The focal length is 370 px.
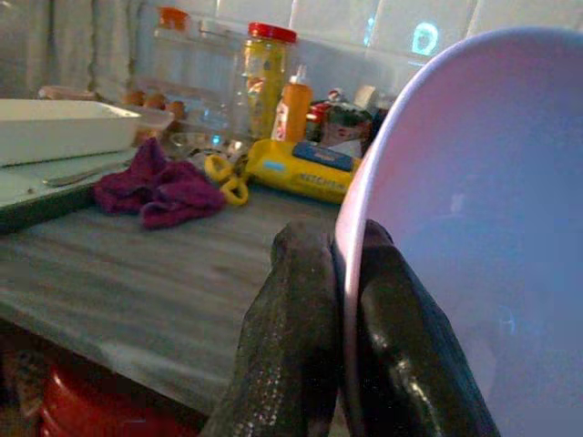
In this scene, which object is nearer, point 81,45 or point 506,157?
point 506,157

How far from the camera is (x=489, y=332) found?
0.135m

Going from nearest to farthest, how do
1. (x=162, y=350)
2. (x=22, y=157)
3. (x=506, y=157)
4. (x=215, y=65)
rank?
(x=506, y=157), (x=162, y=350), (x=22, y=157), (x=215, y=65)

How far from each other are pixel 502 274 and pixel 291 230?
10.0cm

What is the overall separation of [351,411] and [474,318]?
91 millimetres

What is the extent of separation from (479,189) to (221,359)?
0.576ft

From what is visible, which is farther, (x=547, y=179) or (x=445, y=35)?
(x=445, y=35)

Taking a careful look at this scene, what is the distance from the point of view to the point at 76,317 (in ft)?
0.774

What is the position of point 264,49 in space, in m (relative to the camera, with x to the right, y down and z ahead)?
(-0.054, -0.334, 0.751)

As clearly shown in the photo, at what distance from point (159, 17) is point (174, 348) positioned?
0.837m

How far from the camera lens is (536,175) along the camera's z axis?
5.21 inches

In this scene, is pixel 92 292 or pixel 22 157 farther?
pixel 22 157

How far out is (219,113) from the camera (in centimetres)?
79.9

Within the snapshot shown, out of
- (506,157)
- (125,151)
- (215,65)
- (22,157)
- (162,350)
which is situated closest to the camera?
(506,157)

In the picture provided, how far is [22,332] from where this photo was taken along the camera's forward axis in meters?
0.234

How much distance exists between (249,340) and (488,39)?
8.3cm

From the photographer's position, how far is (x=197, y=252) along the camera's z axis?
33.9cm

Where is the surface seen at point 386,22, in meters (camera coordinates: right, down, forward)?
(0.198, -0.395, 0.760)

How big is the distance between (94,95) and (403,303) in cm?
75.6

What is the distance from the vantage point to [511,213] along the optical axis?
0.136 meters

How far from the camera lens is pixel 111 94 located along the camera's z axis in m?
0.928

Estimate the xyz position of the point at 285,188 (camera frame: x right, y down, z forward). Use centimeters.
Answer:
(-0.8, -3.4, 51.5)

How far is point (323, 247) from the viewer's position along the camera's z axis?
0.073 metres
